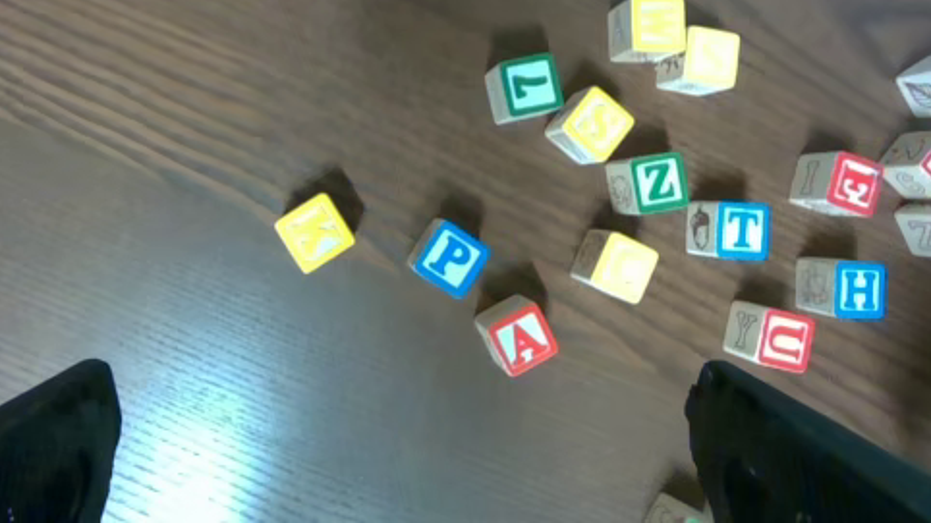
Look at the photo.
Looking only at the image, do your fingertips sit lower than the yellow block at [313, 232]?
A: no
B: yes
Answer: B
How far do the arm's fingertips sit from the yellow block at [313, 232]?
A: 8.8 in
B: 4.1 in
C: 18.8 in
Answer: A
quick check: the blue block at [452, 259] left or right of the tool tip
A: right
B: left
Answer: A
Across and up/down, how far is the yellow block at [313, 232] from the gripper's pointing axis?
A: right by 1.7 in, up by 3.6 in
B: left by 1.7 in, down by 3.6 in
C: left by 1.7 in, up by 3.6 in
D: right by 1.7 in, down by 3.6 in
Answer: B
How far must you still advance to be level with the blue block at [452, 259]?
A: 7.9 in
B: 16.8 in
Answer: A
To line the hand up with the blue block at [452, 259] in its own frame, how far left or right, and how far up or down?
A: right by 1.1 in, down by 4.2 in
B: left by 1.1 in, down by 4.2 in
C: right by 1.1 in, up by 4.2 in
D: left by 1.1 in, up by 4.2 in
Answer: A
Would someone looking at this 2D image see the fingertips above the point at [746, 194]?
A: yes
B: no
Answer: B
